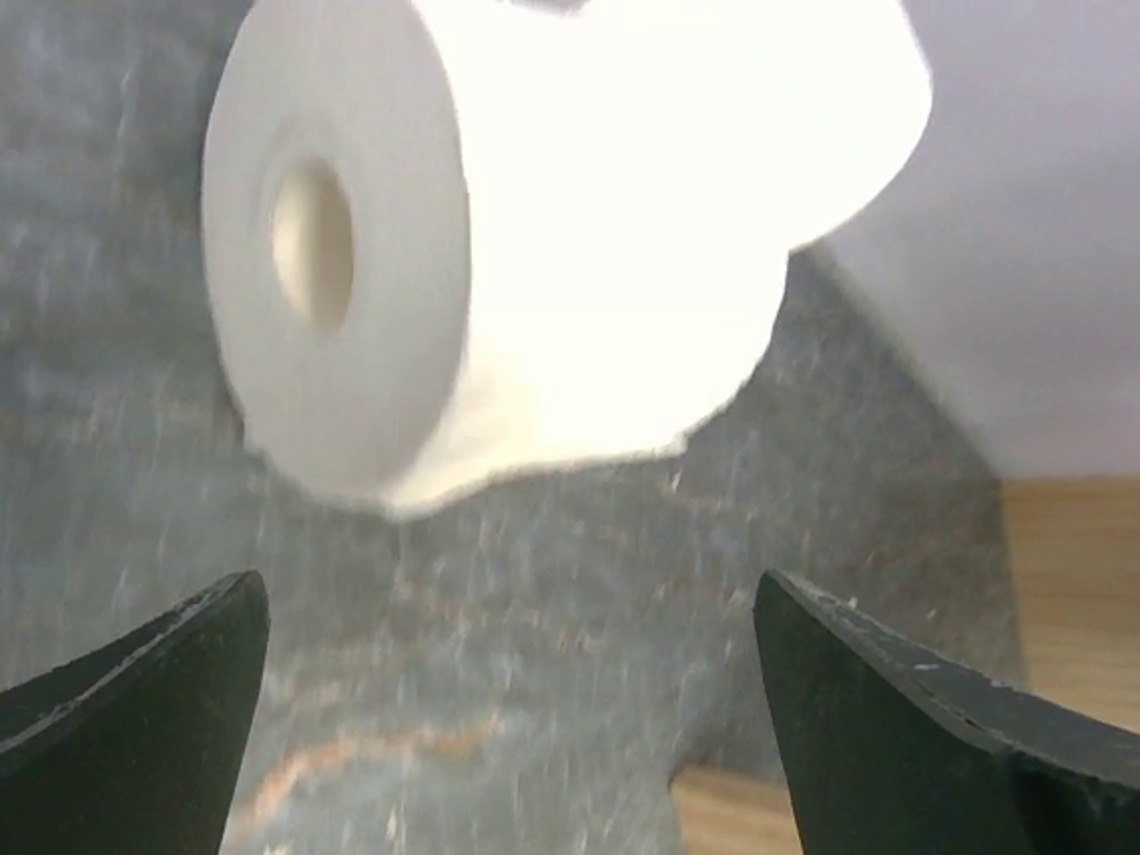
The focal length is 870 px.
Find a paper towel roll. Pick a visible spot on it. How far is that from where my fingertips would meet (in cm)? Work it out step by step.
Where the fingertips would meet: pixel (510, 592), depth ≈ 14.9 cm
Paper towel roll: pixel (504, 221), depth ≈ 15.5 cm
Ahead = object depth - fingertip depth = 15.5 - 14.9 = 0.6 cm
Right of the fingertips ≈ -0.1 cm
Down from the fingertips ≈ -6.5 cm
Straight-line distance = √(ahead² + right² + down²) = √(0.6² + (-0.1)² + (-6.5)²) = 6.5 cm
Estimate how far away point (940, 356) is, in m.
0.51
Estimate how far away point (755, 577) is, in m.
0.39
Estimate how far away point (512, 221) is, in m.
0.16
